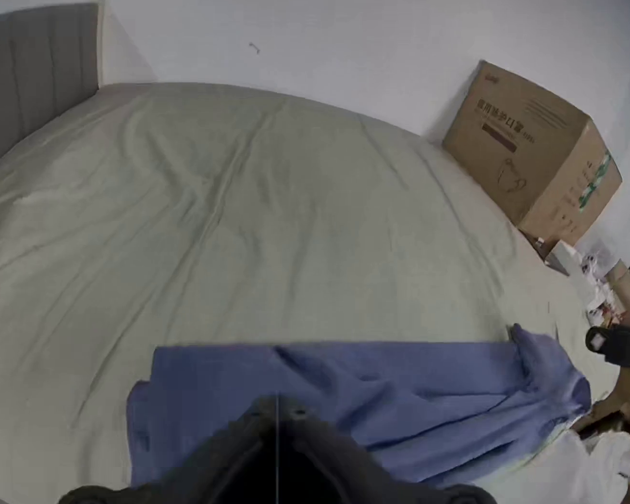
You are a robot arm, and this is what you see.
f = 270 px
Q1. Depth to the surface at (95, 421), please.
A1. Roughly 0.129 meters.

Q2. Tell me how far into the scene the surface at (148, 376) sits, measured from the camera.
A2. Roughly 0.172 meters.

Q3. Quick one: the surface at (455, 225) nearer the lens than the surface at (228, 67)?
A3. Yes.

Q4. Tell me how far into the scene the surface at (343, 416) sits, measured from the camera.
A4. Roughly 0.199 meters.

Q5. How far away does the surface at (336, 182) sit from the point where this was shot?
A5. Roughly 0.498 meters.

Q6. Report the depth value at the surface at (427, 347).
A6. Roughly 0.293 meters.

